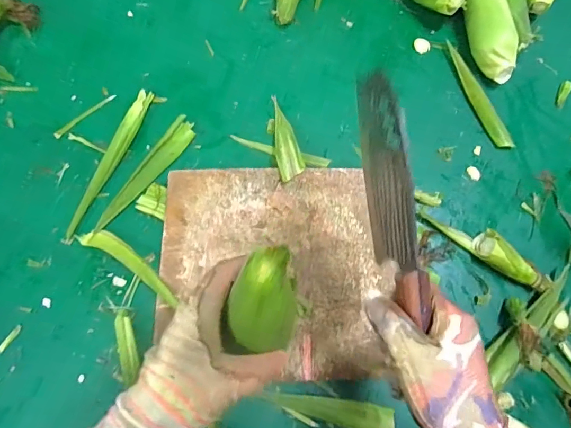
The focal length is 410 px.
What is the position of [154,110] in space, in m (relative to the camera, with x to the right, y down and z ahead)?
(-0.190, -0.154, 0.593)

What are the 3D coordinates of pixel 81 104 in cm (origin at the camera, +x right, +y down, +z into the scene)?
(-29.7, -16.4, 59.9)

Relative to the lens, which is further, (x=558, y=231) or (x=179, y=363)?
(x=558, y=231)

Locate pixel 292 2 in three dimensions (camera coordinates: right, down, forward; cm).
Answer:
(1.1, -33.5, 60.7)

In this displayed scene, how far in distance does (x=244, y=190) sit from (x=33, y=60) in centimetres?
38.4

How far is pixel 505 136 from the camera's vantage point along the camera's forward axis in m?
0.573

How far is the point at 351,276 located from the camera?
1.705 ft

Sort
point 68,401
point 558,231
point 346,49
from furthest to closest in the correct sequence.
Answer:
1. point 346,49
2. point 558,231
3. point 68,401

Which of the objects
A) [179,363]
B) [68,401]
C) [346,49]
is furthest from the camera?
[346,49]

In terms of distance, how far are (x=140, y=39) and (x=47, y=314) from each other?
0.411 meters

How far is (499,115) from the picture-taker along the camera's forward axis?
0.599 meters

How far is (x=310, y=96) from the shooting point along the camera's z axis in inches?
23.66

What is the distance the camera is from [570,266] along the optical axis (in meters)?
0.531

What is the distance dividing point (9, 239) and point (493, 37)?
2.411ft

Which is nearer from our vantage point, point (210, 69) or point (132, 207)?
point (132, 207)

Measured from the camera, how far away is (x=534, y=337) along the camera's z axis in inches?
19.18

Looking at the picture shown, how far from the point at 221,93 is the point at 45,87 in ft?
0.836

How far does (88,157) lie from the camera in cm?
57.3

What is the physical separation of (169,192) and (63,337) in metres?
0.208

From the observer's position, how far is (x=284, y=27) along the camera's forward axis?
62.7 centimetres

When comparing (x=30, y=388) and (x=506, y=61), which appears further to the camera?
(x=506, y=61)

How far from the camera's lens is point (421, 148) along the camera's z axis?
0.579 meters

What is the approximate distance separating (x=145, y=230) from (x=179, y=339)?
0.894 feet
